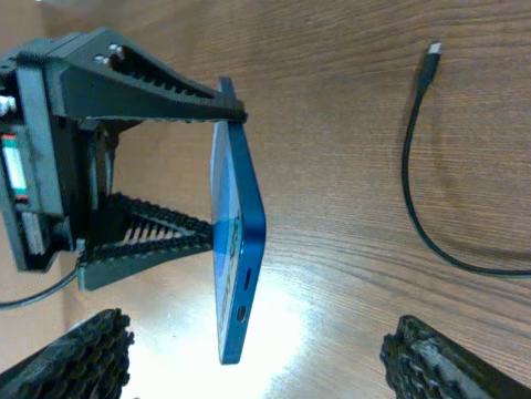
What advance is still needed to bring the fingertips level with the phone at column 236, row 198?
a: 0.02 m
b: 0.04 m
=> b: 0.04 m
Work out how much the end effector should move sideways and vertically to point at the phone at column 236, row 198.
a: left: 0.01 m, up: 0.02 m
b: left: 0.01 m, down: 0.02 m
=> a: left: 0.01 m, up: 0.02 m
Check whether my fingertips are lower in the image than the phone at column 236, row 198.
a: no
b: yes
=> b: yes
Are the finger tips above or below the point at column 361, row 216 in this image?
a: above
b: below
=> b: below
